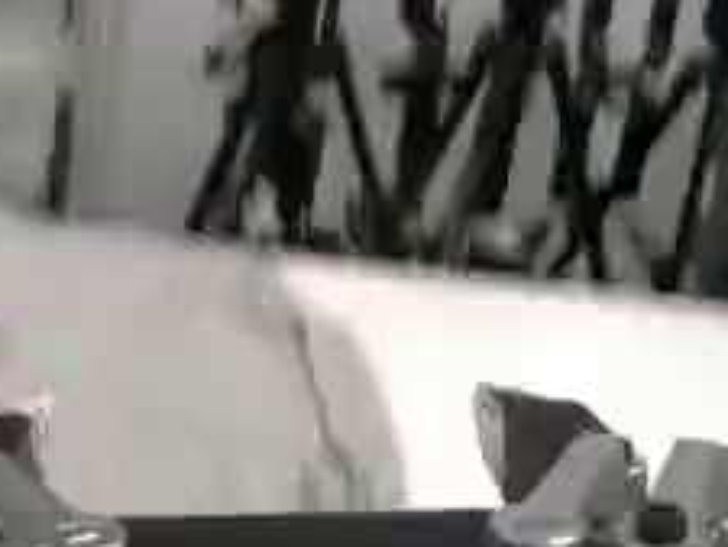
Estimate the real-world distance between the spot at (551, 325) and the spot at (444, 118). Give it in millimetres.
735mm
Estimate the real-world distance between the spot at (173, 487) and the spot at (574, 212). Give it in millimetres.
1072mm
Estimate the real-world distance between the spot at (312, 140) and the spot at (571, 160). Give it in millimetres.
394mm
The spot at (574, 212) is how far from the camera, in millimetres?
1382mm
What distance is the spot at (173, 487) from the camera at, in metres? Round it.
0.37m
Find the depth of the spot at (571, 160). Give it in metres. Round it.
1.37m
